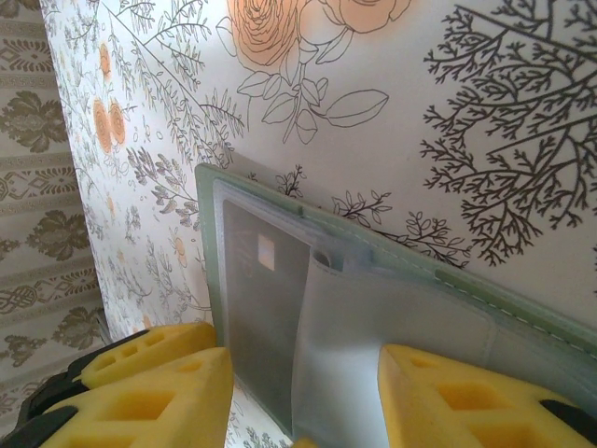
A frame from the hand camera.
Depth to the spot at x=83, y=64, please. about 11 inches
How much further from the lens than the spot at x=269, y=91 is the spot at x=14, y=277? about 13 inches
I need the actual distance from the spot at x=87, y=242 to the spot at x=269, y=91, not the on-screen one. about 19 inches
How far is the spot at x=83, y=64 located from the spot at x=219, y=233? about 9 inches
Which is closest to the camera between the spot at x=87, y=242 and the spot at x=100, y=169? the spot at x=100, y=169
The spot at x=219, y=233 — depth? about 6 inches
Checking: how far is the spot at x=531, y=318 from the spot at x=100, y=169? about 13 inches
